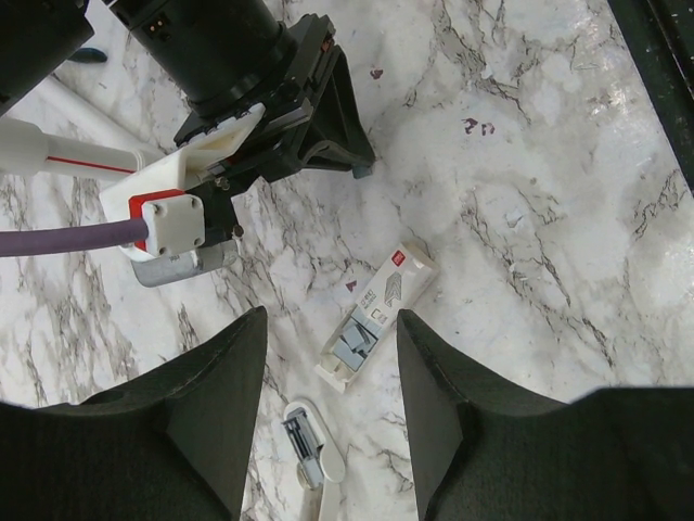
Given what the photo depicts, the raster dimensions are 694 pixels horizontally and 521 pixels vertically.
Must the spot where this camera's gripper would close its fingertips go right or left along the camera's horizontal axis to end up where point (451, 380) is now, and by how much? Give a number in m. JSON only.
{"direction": "right", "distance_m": 0.027}

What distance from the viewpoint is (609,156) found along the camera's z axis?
0.795 ft

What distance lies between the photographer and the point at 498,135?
0.879 feet

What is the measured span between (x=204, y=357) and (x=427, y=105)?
244mm

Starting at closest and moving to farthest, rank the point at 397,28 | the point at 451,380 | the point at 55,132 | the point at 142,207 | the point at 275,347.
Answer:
1. the point at 451,380
2. the point at 142,207
3. the point at 397,28
4. the point at 275,347
5. the point at 55,132

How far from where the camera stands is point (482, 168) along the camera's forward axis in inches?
10.74

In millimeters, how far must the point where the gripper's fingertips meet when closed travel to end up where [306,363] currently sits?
193

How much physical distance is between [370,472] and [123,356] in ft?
0.897

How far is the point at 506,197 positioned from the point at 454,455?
0.745 feet

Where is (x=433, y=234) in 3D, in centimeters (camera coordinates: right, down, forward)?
(5.6, -2.1, 28.7)

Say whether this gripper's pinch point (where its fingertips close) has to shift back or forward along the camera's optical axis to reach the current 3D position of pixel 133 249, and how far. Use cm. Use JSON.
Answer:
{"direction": "forward", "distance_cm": 2.1}

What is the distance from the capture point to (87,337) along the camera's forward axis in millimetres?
444

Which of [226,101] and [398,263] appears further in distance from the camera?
[398,263]

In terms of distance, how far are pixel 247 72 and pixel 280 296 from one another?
0.187m

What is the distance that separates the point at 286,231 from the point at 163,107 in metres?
0.181

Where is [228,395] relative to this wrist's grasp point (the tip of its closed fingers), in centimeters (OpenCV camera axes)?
(-2.3, 1.2, -4.7)

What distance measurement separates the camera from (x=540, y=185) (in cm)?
25.8

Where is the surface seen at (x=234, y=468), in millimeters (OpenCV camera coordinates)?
(-29, 51, 107)

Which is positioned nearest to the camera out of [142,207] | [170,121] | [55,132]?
[142,207]

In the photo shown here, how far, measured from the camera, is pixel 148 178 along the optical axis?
15.5 cm

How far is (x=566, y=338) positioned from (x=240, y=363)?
0.214 metres

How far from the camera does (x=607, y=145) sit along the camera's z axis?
24.3 centimetres

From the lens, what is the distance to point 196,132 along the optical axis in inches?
8.14

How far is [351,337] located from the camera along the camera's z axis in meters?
0.300

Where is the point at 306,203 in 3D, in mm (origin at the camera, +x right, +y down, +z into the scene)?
(-34, -48, 328)

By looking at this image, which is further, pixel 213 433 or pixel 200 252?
pixel 200 252

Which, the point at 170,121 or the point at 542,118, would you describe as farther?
the point at 170,121
